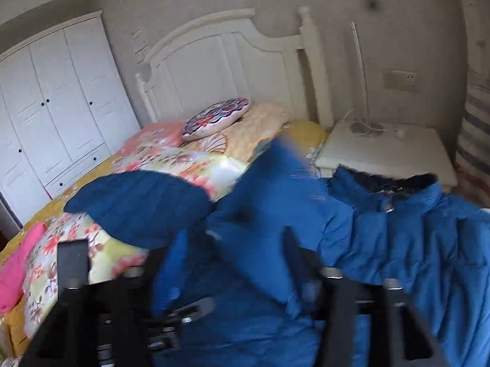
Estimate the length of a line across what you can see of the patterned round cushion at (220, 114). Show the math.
True size ≈ 36.0 cm
Edge pixels: (182, 136), (248, 100)
Apparent size = √((248 - 182)² + (136 - 100)²) = 75 px
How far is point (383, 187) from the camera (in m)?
0.268
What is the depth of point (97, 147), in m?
1.775
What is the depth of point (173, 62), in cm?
124.1
